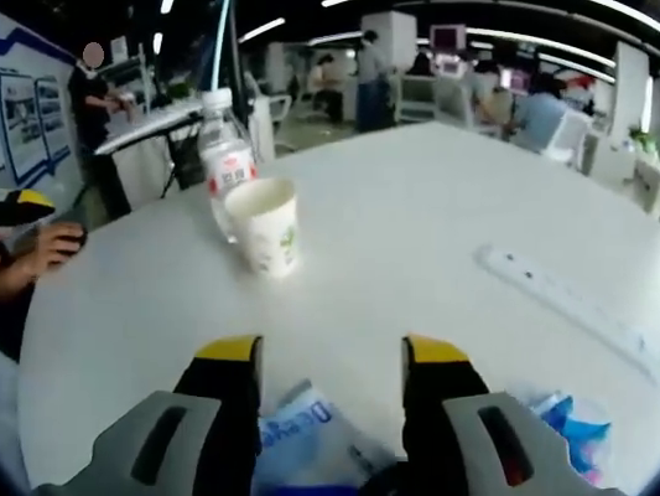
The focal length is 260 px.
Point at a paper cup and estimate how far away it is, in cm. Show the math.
Position in the image: (259, 194)
Opposite edges: (258, 179), (265, 273)
Size in pixels = √((265 - 258)² + (273 - 179)²) = 94 px
Physical size ≈ 9.4 cm
Depth = focal length × physical size / size in pixels = 260 × 9.4 / 94 = 26.0 cm
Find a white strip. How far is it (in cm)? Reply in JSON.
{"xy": [268, 26], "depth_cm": 399.1}
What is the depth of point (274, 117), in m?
2.447
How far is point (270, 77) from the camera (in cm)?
438.7
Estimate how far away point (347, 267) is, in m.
0.264
